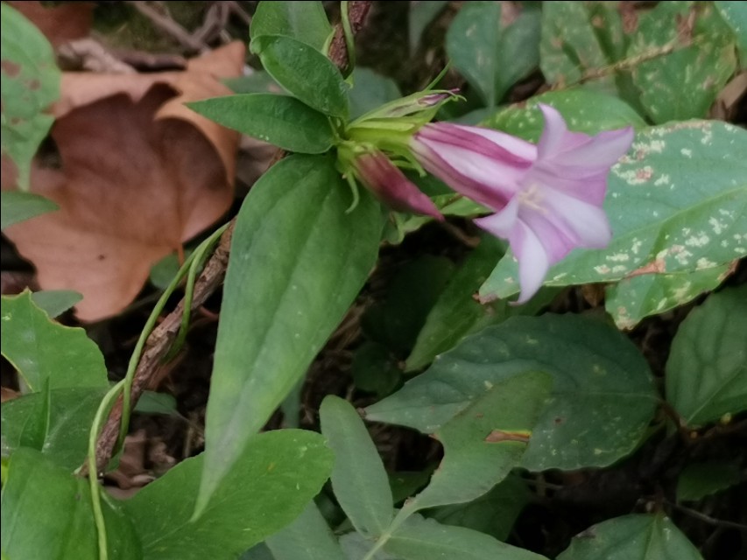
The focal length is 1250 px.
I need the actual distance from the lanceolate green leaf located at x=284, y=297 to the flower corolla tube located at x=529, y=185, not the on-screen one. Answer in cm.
~5.2 centimeters
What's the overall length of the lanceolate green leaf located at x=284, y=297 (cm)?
~6.9 centimeters
